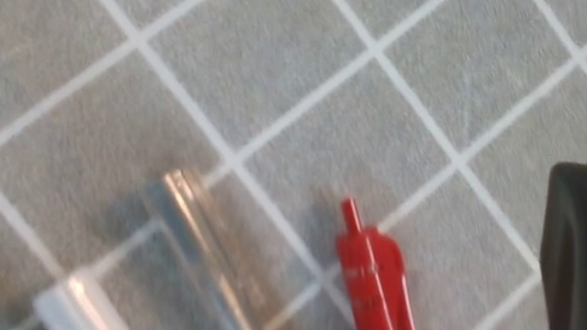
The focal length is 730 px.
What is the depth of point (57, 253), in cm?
17.6
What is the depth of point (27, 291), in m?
0.174
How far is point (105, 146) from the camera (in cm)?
18.1
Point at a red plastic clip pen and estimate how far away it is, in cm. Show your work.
Pixel: (371, 256)
Edge pixels: (346, 282), (403, 268)
Span in the image = sqrt((403 - 346)^2 + (282 - 268)^2) = 59 px
Real span ≈ 1.5 cm
Distance = focal length * real span / span in the image = 730 * 1.5 / 59 = 18.6 cm
